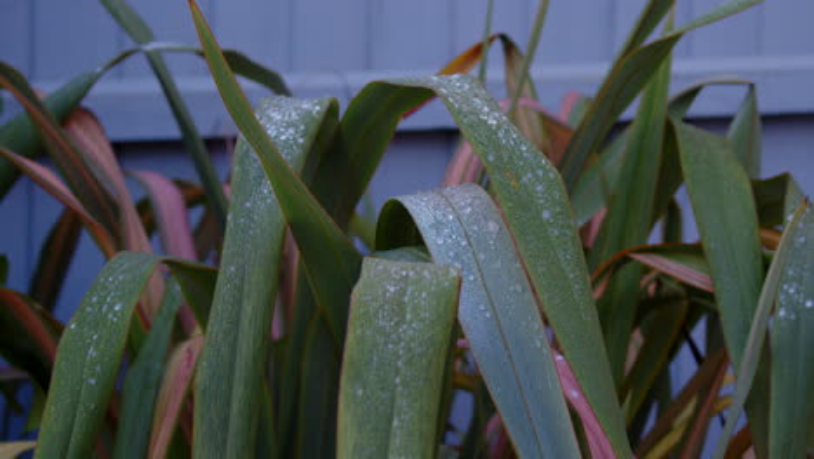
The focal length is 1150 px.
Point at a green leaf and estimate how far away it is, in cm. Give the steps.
Position in the image: (529, 228)
Edges: (449, 79), (627, 454)
Apparent span = √((627 - 449)² + (454 - 79)²) = 415 px
Actual span ≈ 30.0 cm
Depth = focal length · actual span / apparent span = 1150 · 30.0 / 415 = 83.1 cm
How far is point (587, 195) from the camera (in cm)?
117.9
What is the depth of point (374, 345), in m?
0.762
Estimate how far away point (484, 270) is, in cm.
79.5
